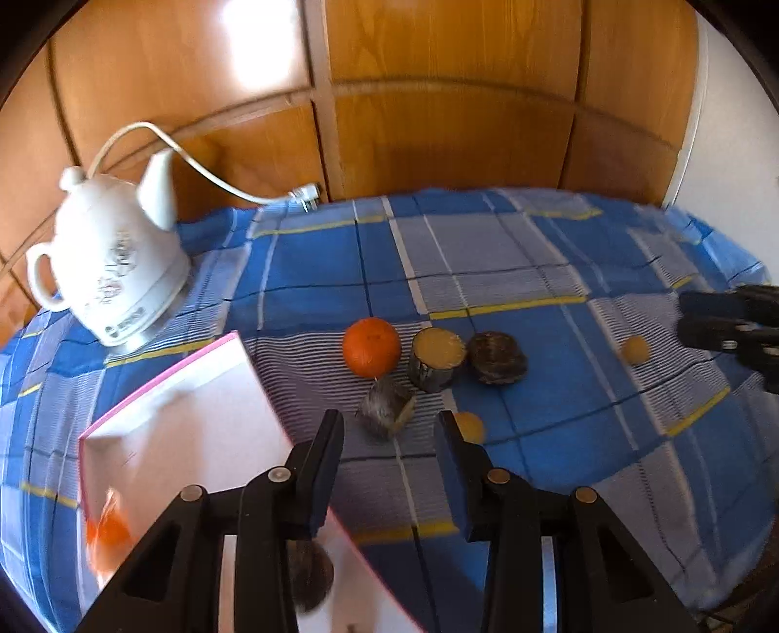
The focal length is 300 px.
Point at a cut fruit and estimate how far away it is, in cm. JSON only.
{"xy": [385, 408], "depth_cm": 15.9}
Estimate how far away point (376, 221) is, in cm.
32.5
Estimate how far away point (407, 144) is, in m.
0.34
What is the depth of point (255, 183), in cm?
33.5
